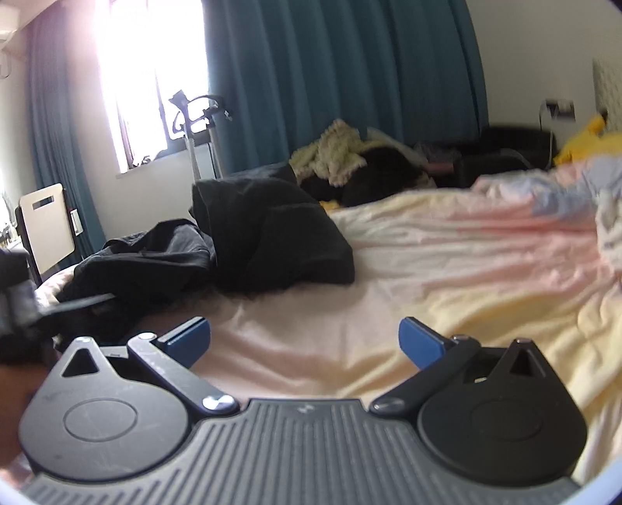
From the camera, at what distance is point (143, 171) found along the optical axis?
152.4cm

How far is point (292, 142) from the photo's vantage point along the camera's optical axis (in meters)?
1.484

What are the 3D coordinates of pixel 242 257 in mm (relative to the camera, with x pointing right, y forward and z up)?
(-82, 380, -7)

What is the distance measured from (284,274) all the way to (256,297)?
0.047m

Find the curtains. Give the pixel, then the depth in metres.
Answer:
[342,70], 1.329 metres

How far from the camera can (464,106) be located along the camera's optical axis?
1420 millimetres

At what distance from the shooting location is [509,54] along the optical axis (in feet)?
3.324

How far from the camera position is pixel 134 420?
4.4cm

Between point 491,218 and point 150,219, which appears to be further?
point 150,219

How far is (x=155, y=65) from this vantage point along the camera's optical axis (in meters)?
1.346

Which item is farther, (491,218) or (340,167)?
(340,167)

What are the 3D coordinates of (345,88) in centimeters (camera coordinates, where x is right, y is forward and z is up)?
(21.9, 137.4, 88.0)

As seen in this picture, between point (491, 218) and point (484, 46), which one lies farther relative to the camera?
point (484, 46)

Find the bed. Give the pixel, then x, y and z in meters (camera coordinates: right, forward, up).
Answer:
(485, 241), at (0.272, 0.375, 0.016)

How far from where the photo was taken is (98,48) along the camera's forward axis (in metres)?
1.166

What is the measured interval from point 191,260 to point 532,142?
1.556 m

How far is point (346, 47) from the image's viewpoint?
4.174 feet

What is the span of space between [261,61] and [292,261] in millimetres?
1390

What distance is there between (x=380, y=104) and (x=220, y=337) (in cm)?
152.4
